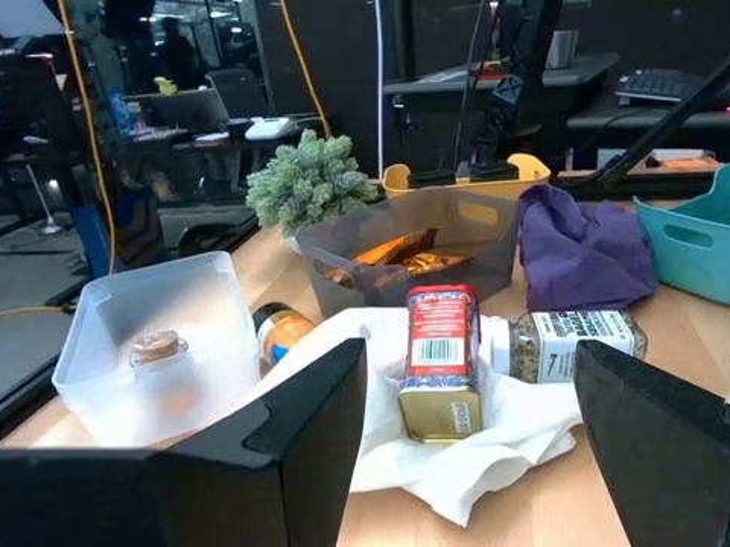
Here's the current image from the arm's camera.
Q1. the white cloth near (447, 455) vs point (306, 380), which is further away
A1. the white cloth near (447, 455)

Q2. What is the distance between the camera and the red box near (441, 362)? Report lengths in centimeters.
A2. 28.2 centimeters

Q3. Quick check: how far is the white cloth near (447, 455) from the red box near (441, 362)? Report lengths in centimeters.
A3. 5.4 centimeters

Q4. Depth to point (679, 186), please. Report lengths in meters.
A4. 0.715 meters

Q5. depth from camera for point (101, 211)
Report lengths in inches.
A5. 109.6 inches

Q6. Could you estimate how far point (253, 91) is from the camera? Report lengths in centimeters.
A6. 323.8 centimeters

